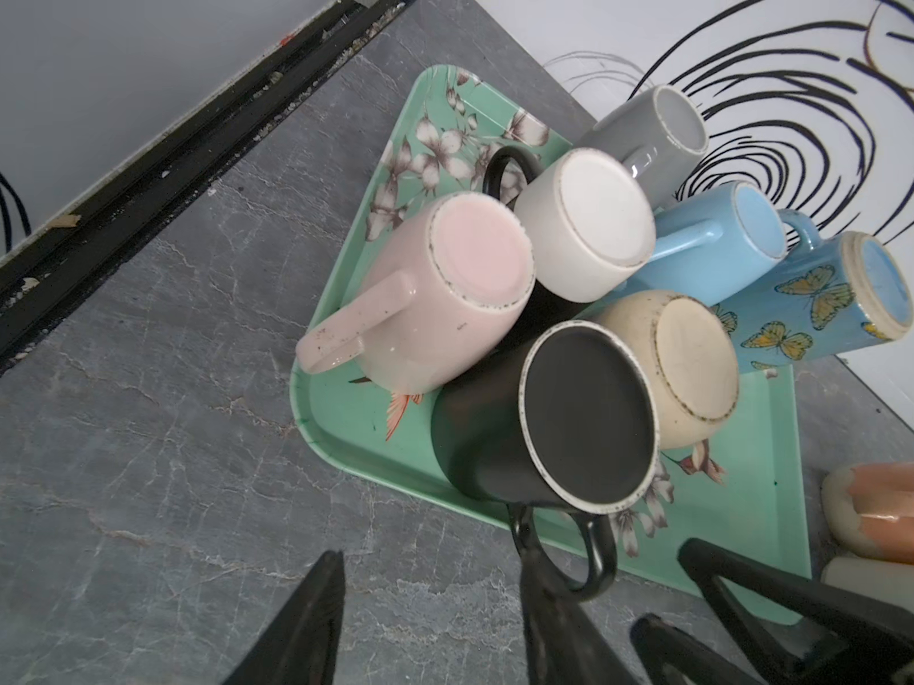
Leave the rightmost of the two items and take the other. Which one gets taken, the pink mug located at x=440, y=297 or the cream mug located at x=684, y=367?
The pink mug.
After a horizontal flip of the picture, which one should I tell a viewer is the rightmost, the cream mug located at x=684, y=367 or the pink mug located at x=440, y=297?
The pink mug.
